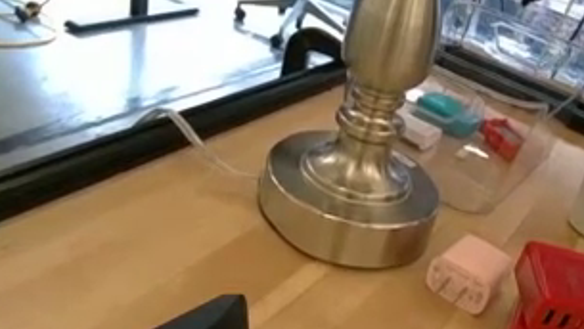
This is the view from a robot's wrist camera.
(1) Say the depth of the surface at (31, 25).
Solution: about 293 cm
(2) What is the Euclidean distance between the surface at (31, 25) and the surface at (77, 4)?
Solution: about 36 cm
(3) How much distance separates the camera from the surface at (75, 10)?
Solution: about 316 cm
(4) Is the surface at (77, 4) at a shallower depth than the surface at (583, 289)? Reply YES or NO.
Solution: NO
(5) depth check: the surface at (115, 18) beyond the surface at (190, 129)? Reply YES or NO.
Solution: YES
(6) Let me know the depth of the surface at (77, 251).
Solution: about 37 cm
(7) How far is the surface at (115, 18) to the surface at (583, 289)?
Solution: about 314 cm
